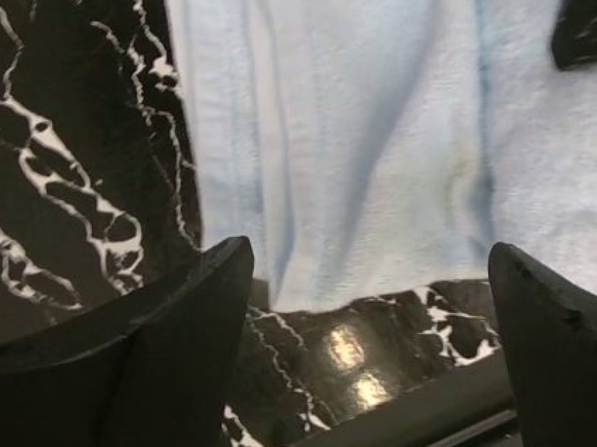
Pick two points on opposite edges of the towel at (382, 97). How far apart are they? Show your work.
Physical size ≈ 16.2 cm
Edge pixels: (188, 127), (557, 70)
Size in the image = √((557 - 188)² + (127 - 70)²) = 373 px
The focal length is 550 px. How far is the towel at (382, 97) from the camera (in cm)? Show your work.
Distance = focal length · physical size / size in the image = 550 · 16.2 / 373 = 23.9 cm
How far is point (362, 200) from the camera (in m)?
0.248
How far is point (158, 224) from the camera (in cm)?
26.7
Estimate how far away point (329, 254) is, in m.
0.251
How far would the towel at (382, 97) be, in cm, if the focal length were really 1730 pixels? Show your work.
Distance = focal length · physical size / size in the image = 1730 · 16.2 / 373 = 75.1 cm
